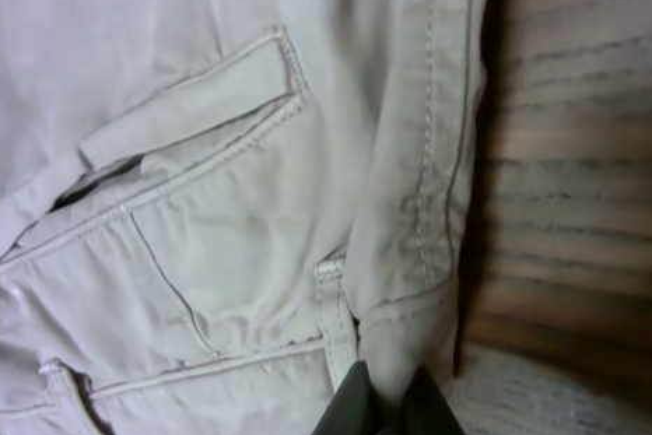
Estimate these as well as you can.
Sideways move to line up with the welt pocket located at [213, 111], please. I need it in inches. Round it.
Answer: Roughly 2 in to the left for the welt pocket located at [213, 111].
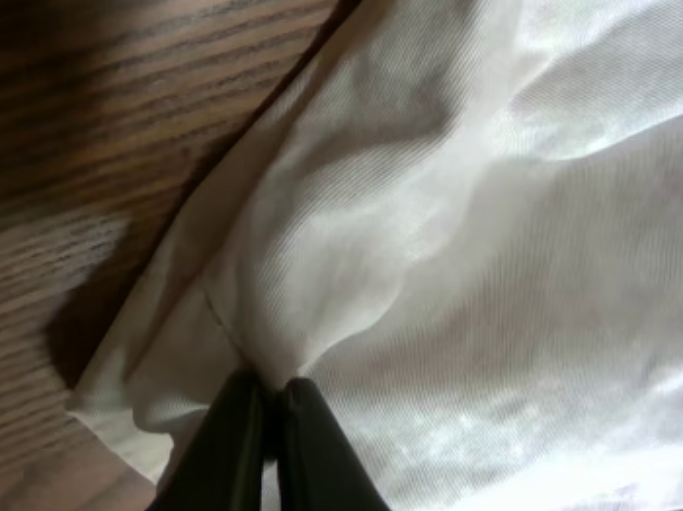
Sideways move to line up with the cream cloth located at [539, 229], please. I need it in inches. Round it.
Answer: Roughly 2 in to the right for the cream cloth located at [539, 229].
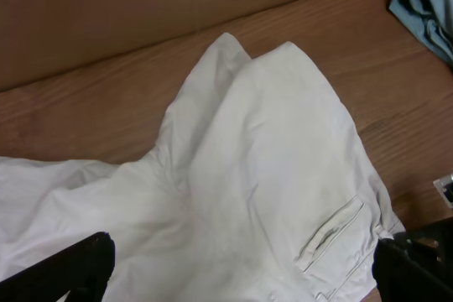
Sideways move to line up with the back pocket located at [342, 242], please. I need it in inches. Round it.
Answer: Roughly 6 in to the right for the back pocket located at [342, 242].
